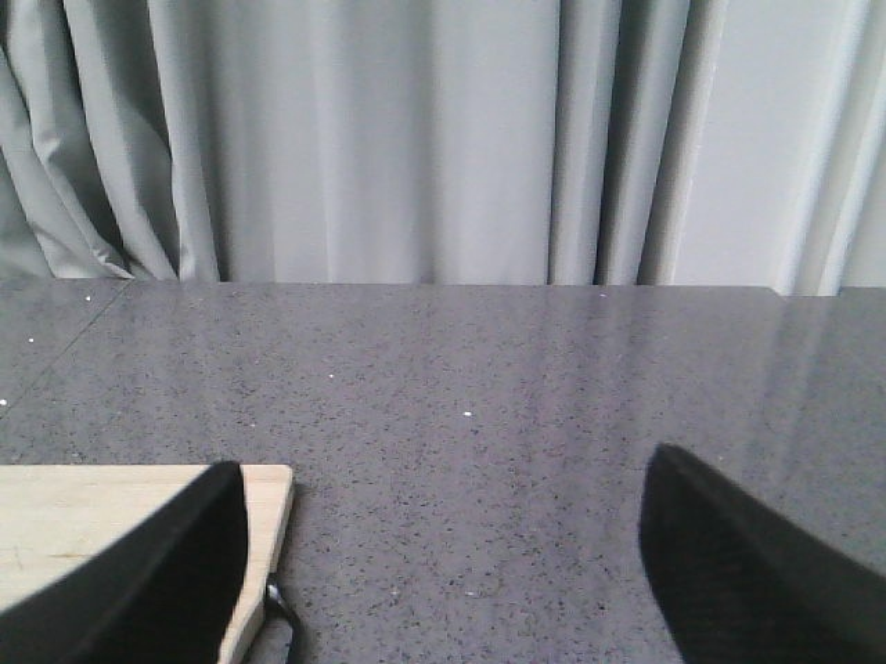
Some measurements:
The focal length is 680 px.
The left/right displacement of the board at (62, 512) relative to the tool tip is 8.1 in to the left.
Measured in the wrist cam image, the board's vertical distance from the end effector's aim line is 6.2 in down.
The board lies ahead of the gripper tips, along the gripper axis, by 8.4 in.
